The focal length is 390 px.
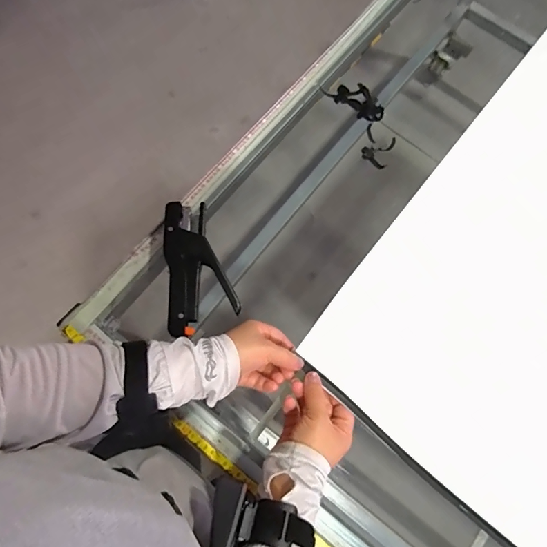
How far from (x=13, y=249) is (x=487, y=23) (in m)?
1.741

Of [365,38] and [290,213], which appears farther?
[290,213]

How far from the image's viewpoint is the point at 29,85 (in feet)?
4.561

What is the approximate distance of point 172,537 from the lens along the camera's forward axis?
0.277 m

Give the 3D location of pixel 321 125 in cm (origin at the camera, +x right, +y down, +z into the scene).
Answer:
(18.1, -56.0, 146.4)

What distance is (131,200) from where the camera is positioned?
1.479 m

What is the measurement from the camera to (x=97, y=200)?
1.462 m

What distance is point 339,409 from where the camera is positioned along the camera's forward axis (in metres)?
0.446

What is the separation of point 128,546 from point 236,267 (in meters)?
0.822

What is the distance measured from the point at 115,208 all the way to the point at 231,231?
1.514ft

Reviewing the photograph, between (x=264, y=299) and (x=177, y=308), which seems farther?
(x=264, y=299)

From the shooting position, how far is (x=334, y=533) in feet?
1.470

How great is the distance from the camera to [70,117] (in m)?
1.421

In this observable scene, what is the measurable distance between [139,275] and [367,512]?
0.803m

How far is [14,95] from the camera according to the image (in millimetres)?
1385

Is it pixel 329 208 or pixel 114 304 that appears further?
pixel 329 208

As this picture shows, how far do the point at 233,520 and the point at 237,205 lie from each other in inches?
46.03

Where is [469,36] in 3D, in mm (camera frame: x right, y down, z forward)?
(701, -847, 1383)

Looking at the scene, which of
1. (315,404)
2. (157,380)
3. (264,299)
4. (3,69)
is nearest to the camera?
(157,380)

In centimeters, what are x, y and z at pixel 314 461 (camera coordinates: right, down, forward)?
(4.0, 18.2, 37.7)

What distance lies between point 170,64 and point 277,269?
88.9 centimetres

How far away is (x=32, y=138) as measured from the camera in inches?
55.41

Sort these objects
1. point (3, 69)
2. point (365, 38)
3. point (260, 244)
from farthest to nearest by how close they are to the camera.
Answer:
point (3, 69) → point (260, 244) → point (365, 38)
